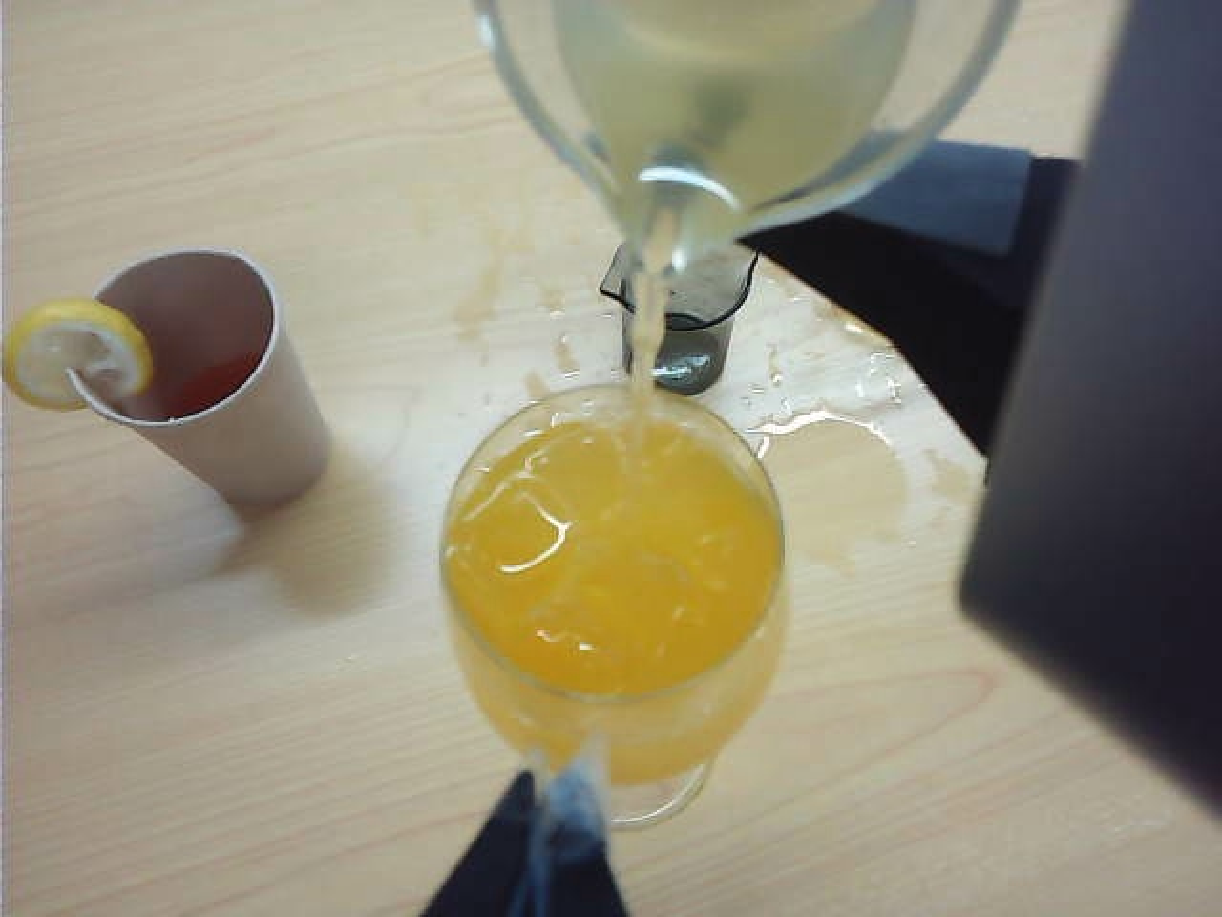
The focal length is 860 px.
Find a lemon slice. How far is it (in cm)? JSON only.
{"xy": [83, 335], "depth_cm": 30.0}
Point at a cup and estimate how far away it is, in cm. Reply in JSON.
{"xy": [226, 405], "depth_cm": 29.5}
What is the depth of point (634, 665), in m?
0.157
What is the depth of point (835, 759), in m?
0.332
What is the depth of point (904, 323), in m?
0.120
